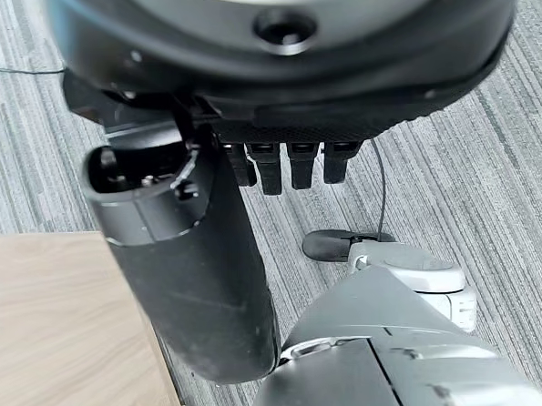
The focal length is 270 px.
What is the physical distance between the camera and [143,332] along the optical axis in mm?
538

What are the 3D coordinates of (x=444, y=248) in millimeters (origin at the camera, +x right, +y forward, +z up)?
(324, 504, -84)

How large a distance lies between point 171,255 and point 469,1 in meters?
0.065

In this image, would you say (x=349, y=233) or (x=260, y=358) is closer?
(x=260, y=358)

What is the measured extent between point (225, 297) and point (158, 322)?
0.019 metres

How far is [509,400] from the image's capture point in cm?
7.2

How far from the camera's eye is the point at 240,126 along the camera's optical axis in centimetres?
6.6

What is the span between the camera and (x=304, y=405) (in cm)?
8.1

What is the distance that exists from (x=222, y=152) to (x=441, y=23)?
4.5 centimetres

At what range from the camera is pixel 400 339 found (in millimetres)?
101

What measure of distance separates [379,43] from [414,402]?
0.288 feet

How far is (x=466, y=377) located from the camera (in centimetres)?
7.9

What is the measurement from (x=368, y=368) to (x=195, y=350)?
5.7 centimetres

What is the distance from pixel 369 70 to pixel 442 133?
22.32 inches

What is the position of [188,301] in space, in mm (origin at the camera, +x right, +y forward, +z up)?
(-19, 61, -22)

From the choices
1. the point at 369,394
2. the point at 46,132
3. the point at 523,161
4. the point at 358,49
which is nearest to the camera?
the point at 358,49

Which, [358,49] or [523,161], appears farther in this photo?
[523,161]

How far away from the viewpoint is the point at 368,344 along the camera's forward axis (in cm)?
10.0

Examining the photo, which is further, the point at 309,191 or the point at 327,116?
the point at 309,191

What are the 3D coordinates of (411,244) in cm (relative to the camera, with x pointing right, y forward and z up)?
(26.5, 51.3, -7.9)

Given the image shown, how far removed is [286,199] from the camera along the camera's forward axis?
0.569 m

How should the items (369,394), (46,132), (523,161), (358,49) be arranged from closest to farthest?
(358,49), (369,394), (523,161), (46,132)

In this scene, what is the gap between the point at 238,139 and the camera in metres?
0.074
